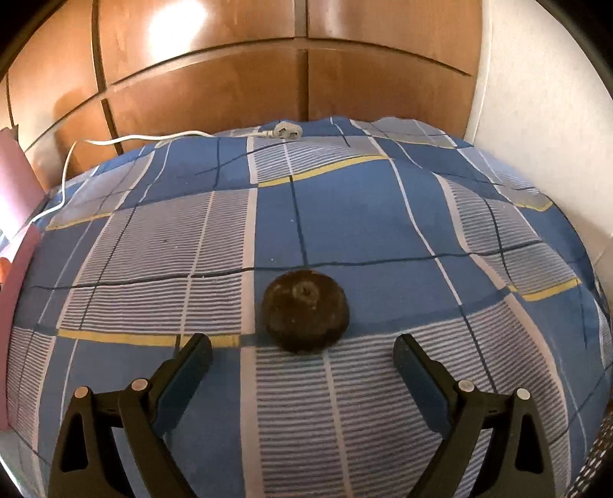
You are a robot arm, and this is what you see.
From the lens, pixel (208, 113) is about 13.0 in away.
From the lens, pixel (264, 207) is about 7.5 in away.
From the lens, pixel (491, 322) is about 4.4 in away.
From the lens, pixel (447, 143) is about 12.3 in away.
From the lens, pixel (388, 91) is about 12.9 in away.
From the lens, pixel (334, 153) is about 8.0 in away.
